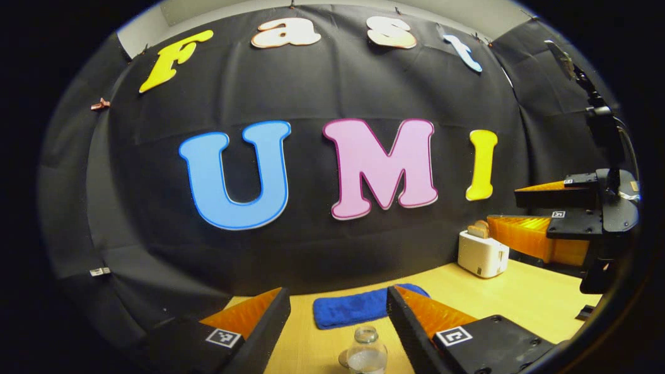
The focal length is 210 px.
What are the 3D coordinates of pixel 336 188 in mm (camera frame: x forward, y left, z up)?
(568, -12, -6)

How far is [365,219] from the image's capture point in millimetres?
594

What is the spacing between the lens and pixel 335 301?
0.570 meters

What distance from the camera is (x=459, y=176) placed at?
632 millimetres

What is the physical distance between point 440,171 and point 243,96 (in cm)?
68.0

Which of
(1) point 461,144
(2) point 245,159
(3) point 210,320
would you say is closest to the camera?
(3) point 210,320

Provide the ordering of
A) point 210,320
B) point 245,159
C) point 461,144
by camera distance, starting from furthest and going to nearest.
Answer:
point 461,144
point 245,159
point 210,320

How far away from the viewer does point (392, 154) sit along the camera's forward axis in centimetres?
58.1

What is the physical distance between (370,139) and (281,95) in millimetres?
299

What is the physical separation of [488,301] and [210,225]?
90.1 centimetres

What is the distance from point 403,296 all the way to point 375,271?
586mm

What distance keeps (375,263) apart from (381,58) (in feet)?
2.626

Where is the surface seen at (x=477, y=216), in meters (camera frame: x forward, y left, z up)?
(0.680, -0.598, -0.130)

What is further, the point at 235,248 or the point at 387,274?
the point at 387,274

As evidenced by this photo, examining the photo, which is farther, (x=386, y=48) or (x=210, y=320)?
(x=386, y=48)

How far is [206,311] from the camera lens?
1.766 feet

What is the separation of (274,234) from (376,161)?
1.236 ft

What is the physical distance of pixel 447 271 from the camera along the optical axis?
67.4 cm

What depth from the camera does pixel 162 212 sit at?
1.620ft

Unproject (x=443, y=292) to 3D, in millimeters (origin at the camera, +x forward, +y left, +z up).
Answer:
(531, -379, -401)

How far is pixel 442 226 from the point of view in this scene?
25.81 inches

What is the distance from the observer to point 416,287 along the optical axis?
0.577 m
